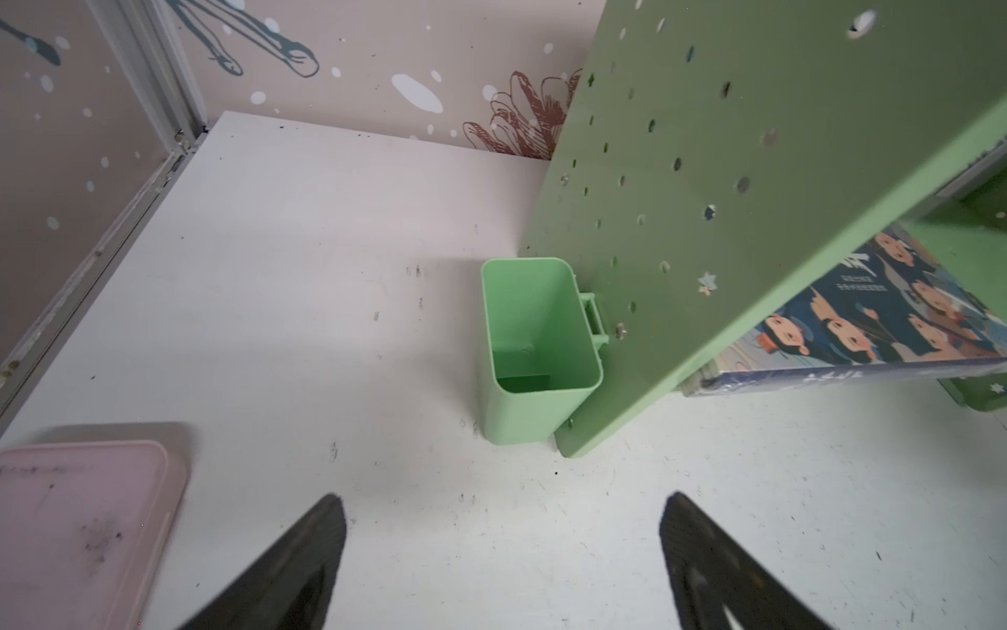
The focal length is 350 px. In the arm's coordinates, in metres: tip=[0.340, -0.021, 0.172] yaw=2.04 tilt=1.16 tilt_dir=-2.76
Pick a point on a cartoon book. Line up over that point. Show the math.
Cartoon book: pixel (886, 318)
Going straight down, the gripper lands at: (445, 572)
Error right in the image ≈ 0.225 m
Error up in the image ≈ 0.099 m
Image right, in the arm's axes = (cos(yaw), sin(yaw)) = (cos(2.04), sin(2.04)) = (-0.452, 0.892)
Image up, in the arm's axes = (-sin(yaw), cos(yaw)) = (-0.892, -0.452)
Move = error right · image right + error up · image up = 0.225 · (-0.452, 0.892) + 0.099 · (-0.892, -0.452) = (-0.190, 0.156) m
New position = tip + move = (0.340, -0.021) + (-0.190, 0.156) = (0.150, 0.135) m
Distance to move = √((-0.190)² + 0.156²) = 0.246 m
Lined up before the move (within 0.02 m)? 0.246 ≥ 0.02, so no
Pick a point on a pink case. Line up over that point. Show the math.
Pink case: pixel (89, 497)
Going straight down, the gripper lands at: (445, 572)
Error right in the image ≈ -0.185 m
Error up in the image ≈ 0.026 m
Image right, in the arm's axes = (cos(yaw), sin(yaw)) = (cos(2.04), sin(2.04)) = (-0.452, 0.892)
Image up, in the arm's axes = (-sin(yaw), cos(yaw)) = (-0.892, -0.452)
Move = error right · image right + error up · image up = -0.185 · (-0.452, 0.892) + 0.026 · (-0.892, -0.452) = (0.060, -0.177) m
New position = tip + move = (0.340, -0.021) + (0.060, -0.177) = (0.400, -0.198) m
Distance to move = √(0.060² + (-0.177)²) = 0.187 m
Lined up before the move (within 0.02 m)? 0.187 ≥ 0.02, so no
